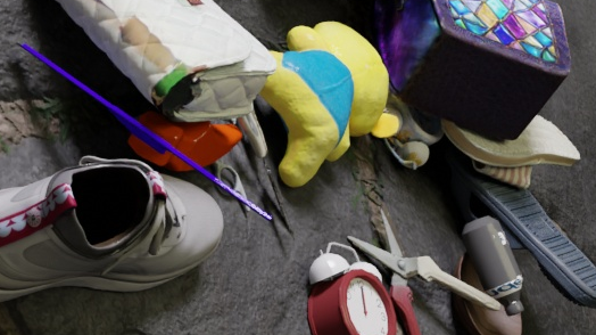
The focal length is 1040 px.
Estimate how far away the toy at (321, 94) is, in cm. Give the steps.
Edges: (299, 25), (334, 161)
Actual span across the view ≈ 14.7 cm
Span in the image = √((334 − 299)² + (161 − 25)²) = 140 px
Depth = focal length × actual span ÷ span in the image = 1040 × 14.7 ÷ 140 = 109.2 cm
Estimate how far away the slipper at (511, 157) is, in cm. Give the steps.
Edges: (443, 122), (580, 159)
Actual span across the view ≈ 17.5 cm
Span in the image = √((580 − 443)² + (159 − 122)²) = 142 px
Depth = focal length × actual span ÷ span in the image = 1040 × 17.5 ÷ 142 = 128.2 cm
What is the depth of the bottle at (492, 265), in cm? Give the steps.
Edges: (476, 219), (514, 314)
Actual span across the view ≈ 11.5 cm
Span in the image = √((514 − 476)² + (314 − 219)²) = 102 px
Depth = focal length × actual span ÷ span in the image = 1040 × 11.5 ÷ 102 = 117.3 cm
